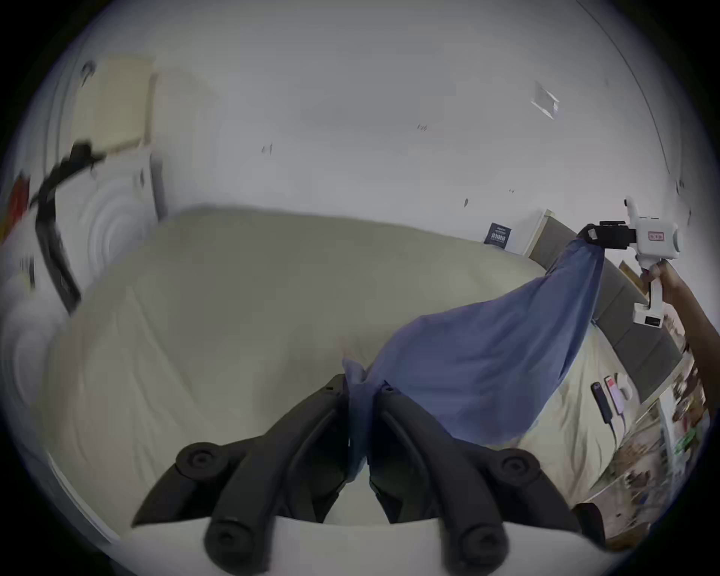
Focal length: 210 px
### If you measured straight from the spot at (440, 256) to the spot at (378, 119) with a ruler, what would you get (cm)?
62.2

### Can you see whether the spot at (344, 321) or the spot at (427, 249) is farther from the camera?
spot at (427, 249)

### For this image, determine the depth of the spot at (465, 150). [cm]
77.5

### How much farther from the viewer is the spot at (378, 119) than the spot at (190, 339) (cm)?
37.5

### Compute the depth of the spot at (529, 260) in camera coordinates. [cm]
101.2

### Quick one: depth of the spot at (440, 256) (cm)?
77.3

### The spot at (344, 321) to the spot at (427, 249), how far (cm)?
52.0

